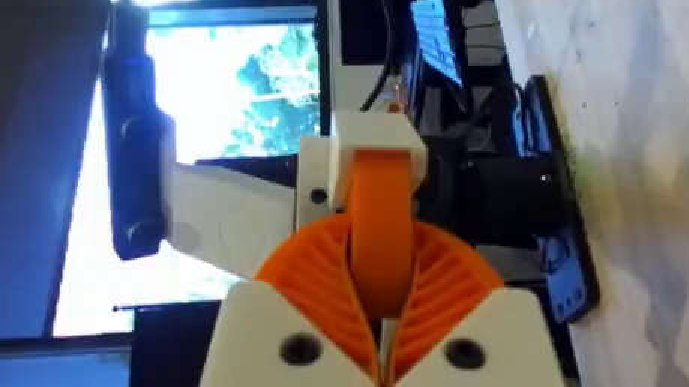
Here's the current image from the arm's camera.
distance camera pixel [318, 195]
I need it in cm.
27.9cm
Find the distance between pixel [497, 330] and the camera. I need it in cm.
11.7cm
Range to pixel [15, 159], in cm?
246.5cm
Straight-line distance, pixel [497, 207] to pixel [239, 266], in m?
0.192m
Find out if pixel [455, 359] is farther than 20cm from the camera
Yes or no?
no
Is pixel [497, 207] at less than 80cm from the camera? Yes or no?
yes
